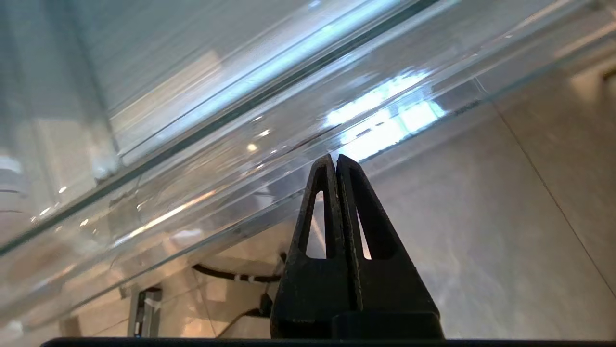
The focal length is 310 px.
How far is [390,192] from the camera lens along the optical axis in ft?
3.071

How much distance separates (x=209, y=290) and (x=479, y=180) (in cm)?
97.8

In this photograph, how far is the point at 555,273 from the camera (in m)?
0.802

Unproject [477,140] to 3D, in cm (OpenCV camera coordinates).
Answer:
(47.8, -10.1, 86.8)

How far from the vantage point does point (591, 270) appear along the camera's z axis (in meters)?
0.778

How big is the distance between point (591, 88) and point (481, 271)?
0.561 meters

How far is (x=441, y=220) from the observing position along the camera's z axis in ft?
2.941

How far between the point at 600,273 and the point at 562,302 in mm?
115

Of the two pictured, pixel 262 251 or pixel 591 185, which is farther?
pixel 262 251

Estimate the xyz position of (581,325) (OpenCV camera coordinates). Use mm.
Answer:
(699, 382, 782)

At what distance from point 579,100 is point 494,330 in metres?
0.666

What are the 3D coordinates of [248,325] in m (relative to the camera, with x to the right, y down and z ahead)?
(-0.164, 0.409, 0.844)

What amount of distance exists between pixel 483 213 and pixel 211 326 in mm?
1006

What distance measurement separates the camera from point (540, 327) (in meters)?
0.814

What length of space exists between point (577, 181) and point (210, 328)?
125.1 centimetres

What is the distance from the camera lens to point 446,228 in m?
0.893

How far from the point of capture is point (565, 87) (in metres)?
0.811

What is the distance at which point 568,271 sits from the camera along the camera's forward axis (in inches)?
31.24

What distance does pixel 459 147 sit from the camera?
87.9cm

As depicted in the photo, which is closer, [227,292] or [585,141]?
[585,141]

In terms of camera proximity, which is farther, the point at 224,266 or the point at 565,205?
the point at 224,266
